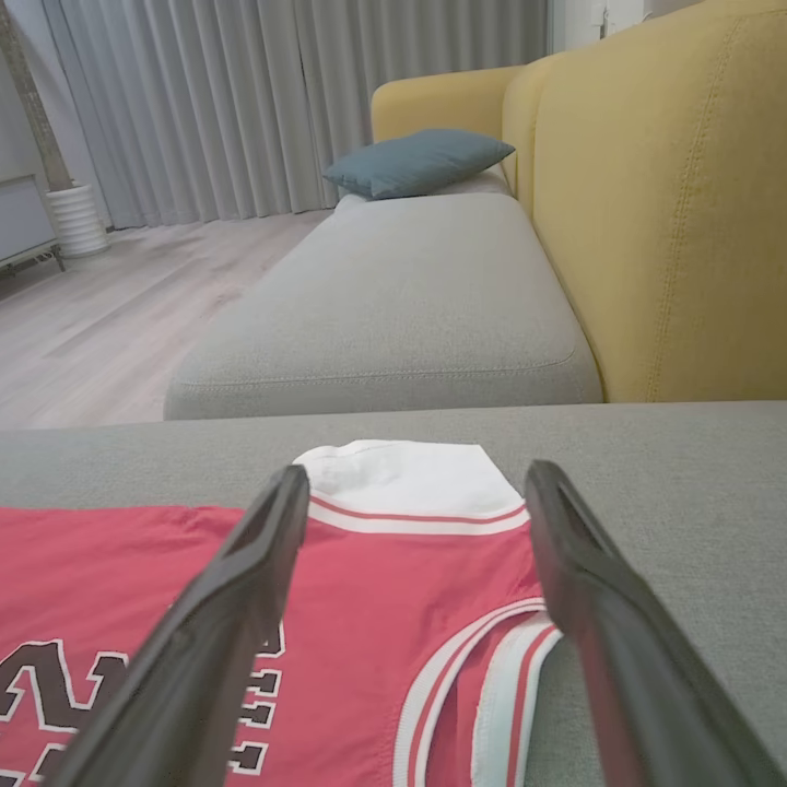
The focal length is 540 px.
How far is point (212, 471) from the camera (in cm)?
41.8
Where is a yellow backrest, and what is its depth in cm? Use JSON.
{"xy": [775, 149], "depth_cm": 42.7}
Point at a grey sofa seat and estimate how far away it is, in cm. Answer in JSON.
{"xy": [411, 315], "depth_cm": 71.0}
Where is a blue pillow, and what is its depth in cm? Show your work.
Location: (411, 165)
Edges: (339, 185), (500, 141)
Apparent span = √((500 − 339)² + (185 − 141)²) = 167 px
Actual span ≈ 52.5 cm
Distance = focal length × actual span ÷ apparent span = 540 × 52.5 ÷ 167 = 169.8 cm
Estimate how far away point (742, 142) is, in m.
0.432
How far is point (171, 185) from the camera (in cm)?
364.3
